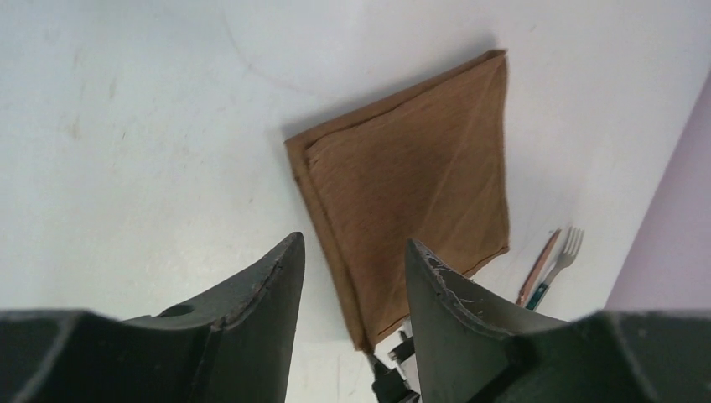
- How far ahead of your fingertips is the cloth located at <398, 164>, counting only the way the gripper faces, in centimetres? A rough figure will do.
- 15 centimetres
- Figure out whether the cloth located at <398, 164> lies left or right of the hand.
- Right
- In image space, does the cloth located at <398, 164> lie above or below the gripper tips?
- Above
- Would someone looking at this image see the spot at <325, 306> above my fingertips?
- No
